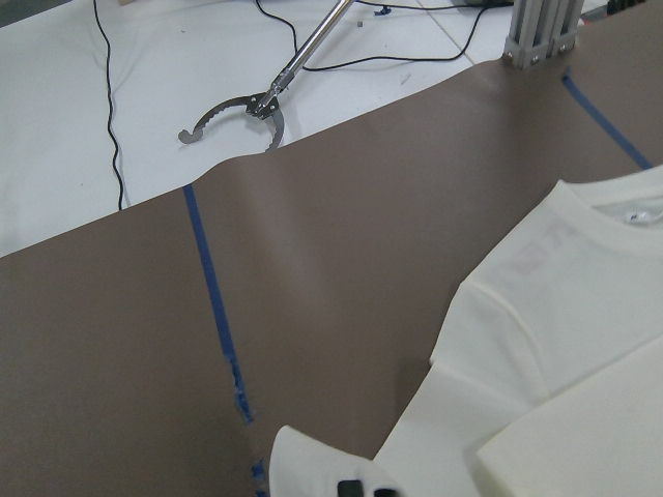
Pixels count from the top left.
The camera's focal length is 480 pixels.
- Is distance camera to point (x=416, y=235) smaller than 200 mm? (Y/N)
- N
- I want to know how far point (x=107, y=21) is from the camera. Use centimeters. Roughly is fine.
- 88 cm
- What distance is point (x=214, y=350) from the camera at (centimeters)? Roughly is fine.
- 40 cm
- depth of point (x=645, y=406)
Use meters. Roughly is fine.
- 0.33 m
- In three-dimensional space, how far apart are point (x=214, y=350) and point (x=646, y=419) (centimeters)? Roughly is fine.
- 32 cm
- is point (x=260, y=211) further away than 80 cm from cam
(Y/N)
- N
